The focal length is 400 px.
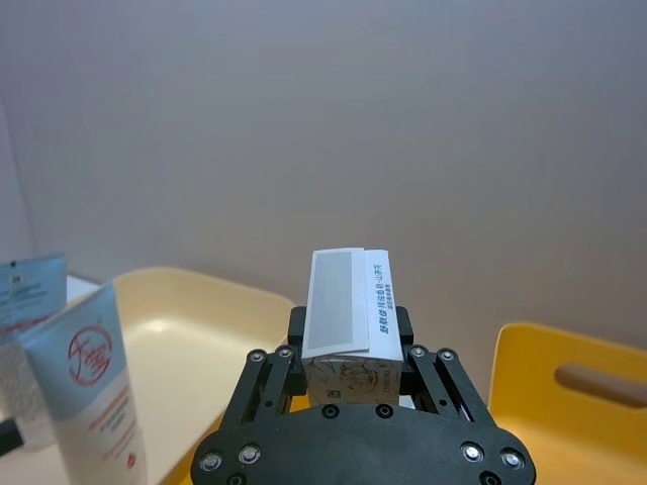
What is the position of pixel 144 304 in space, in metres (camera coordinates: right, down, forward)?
(-0.246, 0.084, 0.538)

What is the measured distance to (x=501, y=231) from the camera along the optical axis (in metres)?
0.378

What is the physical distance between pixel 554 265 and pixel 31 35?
70.4 centimetres

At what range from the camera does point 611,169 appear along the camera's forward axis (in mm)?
329

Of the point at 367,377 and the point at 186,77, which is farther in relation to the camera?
the point at 186,77

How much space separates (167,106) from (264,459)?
476mm

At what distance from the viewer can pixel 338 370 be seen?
147mm

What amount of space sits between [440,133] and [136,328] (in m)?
0.449

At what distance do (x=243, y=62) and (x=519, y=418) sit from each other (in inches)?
18.68

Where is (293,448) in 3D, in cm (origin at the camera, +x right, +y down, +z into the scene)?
(-0.9, 5.6, 10.7)

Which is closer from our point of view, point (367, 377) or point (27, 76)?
point (367, 377)

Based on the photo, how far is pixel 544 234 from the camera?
364mm

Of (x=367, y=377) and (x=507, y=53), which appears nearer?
(x=367, y=377)

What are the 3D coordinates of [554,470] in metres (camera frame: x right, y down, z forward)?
(0.213, 0.212, 0.365)

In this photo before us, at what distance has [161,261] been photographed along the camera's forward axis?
567 millimetres

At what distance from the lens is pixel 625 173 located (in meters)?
0.326

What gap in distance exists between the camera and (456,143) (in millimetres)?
370

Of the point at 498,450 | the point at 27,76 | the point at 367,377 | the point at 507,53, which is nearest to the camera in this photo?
the point at 498,450

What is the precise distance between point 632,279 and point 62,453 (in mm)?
469

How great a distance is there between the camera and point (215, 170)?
48.6 cm

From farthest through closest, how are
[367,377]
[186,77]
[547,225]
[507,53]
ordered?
1. [186,77]
2. [547,225]
3. [507,53]
4. [367,377]

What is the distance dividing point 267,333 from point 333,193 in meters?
0.203

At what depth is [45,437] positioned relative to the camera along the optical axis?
13.90 inches
